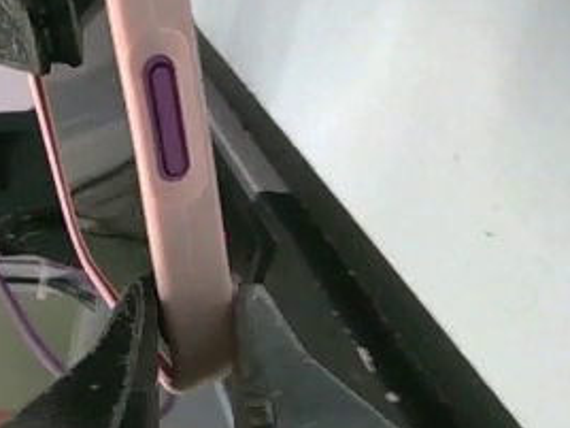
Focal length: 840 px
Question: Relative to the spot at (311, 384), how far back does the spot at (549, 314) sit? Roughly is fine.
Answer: 170 millimeters

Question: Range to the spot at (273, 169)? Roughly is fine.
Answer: 488 millimeters

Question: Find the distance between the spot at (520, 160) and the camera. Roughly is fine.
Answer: 285 millimeters

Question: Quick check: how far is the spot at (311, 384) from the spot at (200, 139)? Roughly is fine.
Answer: 44 millimeters

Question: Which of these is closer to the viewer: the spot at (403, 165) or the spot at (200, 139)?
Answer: the spot at (200, 139)

